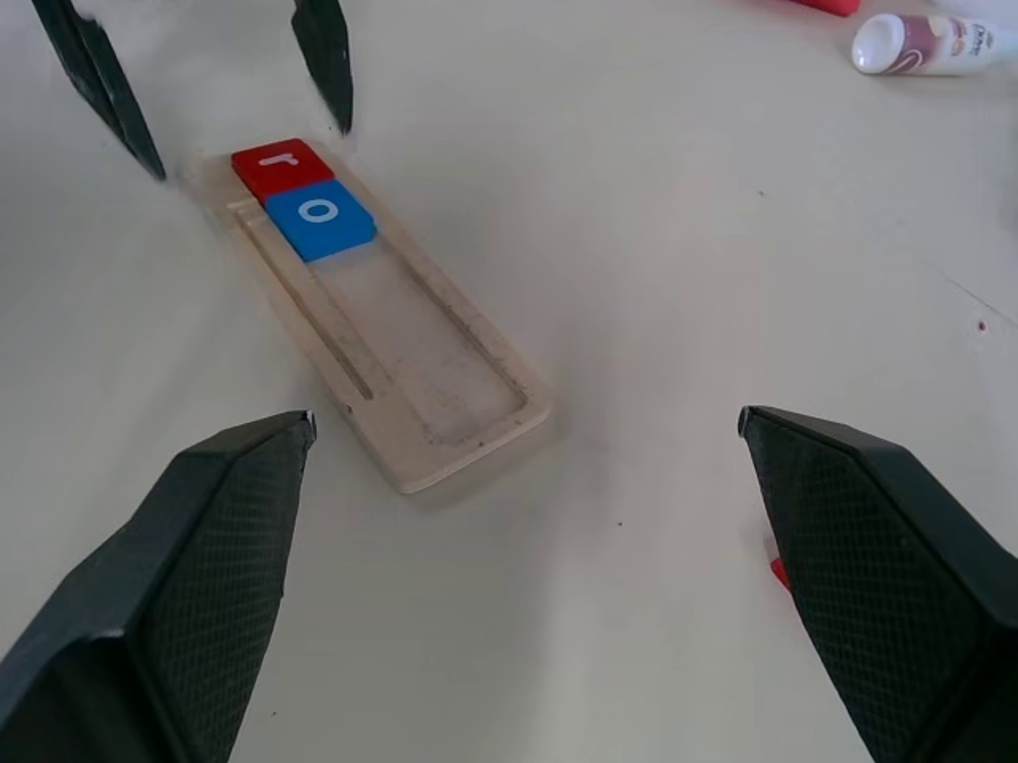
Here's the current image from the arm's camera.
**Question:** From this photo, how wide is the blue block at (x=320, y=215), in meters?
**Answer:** 0.032 meters.

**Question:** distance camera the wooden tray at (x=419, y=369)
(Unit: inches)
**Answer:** 8.3 inches.

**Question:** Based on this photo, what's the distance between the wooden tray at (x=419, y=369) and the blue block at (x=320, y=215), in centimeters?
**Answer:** 8.3 centimeters.

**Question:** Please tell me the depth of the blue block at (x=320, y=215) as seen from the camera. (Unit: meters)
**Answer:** 0.246 meters.

